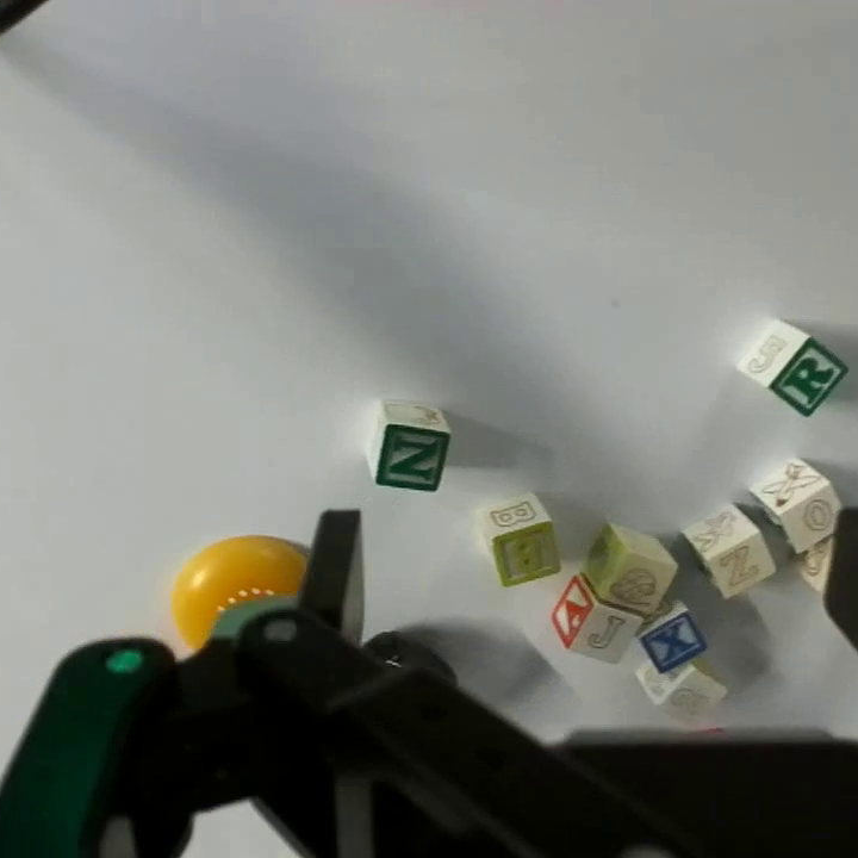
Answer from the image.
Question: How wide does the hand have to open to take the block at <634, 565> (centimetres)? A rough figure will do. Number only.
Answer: 4

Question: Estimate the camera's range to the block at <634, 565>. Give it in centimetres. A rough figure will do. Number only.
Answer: 43

